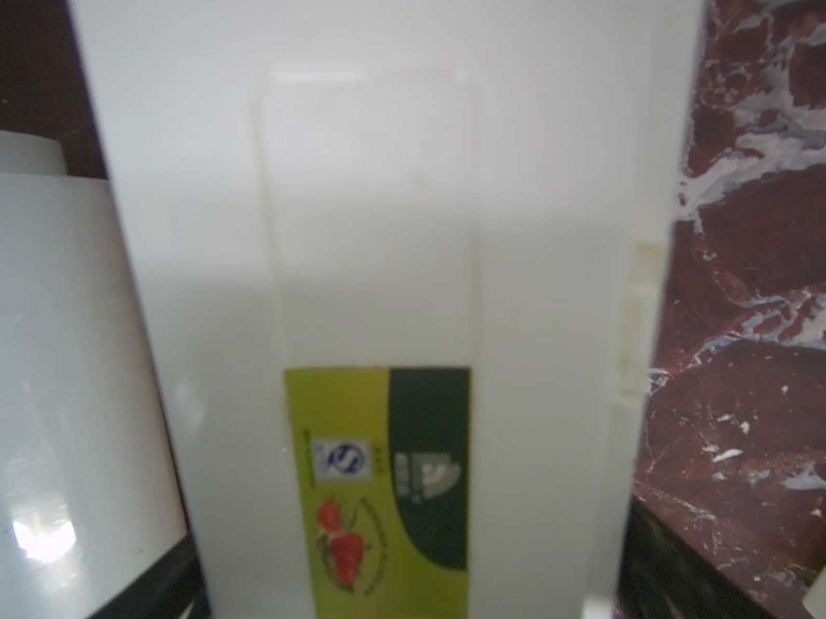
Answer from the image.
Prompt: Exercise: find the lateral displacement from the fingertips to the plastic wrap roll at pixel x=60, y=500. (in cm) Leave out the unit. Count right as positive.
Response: -14

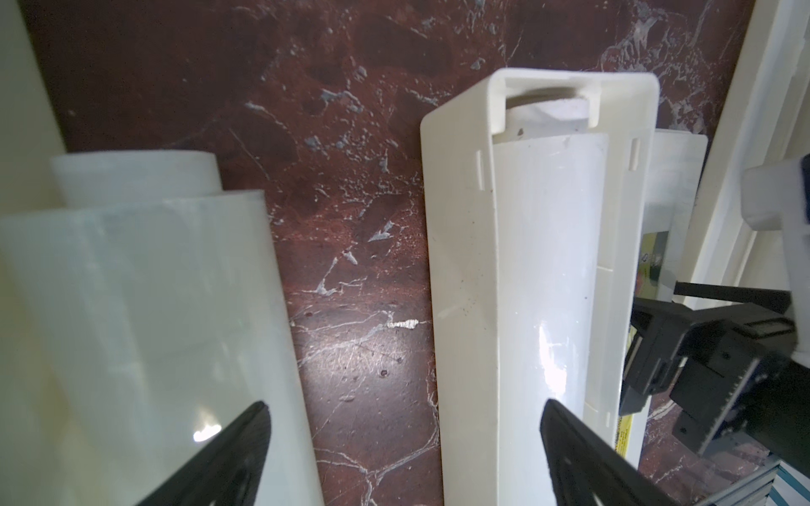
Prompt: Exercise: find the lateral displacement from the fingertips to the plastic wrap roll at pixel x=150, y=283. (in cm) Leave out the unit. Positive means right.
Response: -7

